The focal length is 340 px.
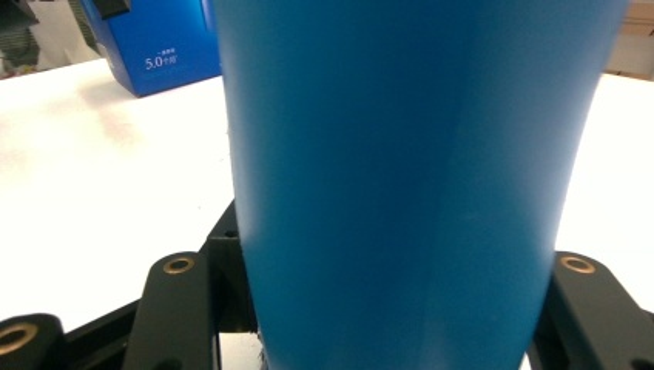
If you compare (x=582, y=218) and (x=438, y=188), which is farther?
(x=582, y=218)

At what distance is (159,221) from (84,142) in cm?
15.2

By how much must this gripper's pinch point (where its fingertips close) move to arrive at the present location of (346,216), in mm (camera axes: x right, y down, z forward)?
(-6, -2, -67)

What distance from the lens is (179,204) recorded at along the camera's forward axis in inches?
7.99

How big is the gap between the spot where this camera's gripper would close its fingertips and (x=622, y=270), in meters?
0.129

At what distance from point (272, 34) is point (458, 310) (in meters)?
0.047

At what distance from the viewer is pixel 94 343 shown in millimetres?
65

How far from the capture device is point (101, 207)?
205 millimetres

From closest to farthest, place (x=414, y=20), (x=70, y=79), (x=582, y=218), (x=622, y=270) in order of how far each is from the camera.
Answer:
1. (x=414, y=20)
2. (x=622, y=270)
3. (x=582, y=218)
4. (x=70, y=79)

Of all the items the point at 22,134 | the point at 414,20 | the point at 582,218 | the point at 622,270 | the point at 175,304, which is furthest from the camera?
the point at 22,134

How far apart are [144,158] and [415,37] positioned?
10.31 inches

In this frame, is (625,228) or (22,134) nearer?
(625,228)

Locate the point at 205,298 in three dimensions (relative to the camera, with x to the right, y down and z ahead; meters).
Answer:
(-0.023, 0.022, 0.064)

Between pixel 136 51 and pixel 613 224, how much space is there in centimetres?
40.7

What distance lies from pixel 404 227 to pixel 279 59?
0.027m

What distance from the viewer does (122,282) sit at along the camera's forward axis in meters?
0.156

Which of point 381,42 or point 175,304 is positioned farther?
point 175,304

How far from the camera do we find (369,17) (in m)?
0.035

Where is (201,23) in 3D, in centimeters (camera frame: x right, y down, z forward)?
(-13.7, -17.6, 36.4)

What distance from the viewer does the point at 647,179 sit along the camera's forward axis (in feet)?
0.646

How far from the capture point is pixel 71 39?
1.996 m

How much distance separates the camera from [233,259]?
78 mm

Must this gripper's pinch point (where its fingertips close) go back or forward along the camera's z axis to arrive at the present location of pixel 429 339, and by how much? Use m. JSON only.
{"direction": "back", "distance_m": 0.060}

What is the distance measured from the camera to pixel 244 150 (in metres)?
0.052

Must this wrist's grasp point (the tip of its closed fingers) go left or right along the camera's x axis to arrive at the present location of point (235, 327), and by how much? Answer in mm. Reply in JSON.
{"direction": "left", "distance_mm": 31}

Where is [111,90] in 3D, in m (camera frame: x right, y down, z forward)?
(-0.256, -0.113, 0.398)
